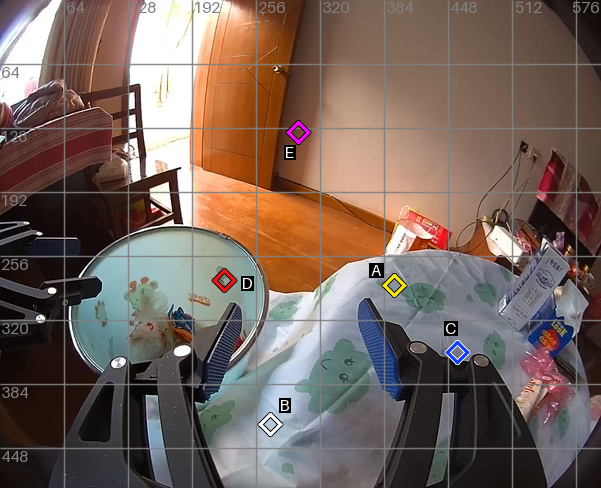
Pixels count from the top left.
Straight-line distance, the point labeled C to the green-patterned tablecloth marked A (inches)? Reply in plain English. Roughly 4.2 inches.
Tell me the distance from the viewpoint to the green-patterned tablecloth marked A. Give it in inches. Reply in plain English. 9.6 inches, roughly.
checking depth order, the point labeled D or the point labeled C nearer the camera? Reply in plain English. The point labeled C is closer to the camera.
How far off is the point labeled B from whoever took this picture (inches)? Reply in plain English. The point labeled B sits about 4.8 inches away.
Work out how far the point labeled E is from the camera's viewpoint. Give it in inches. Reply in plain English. 63.9 inches from the camera.
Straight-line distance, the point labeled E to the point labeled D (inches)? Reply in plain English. They're about 63.1 inches apart.
